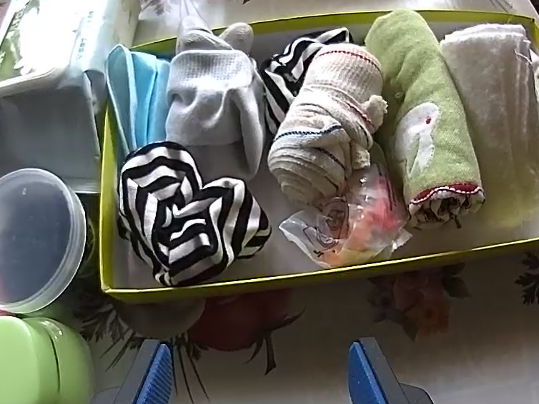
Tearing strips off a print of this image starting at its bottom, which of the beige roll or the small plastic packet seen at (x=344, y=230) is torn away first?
the small plastic packet

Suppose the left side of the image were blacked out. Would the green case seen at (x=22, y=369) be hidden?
yes

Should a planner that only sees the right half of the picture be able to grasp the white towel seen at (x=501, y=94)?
yes

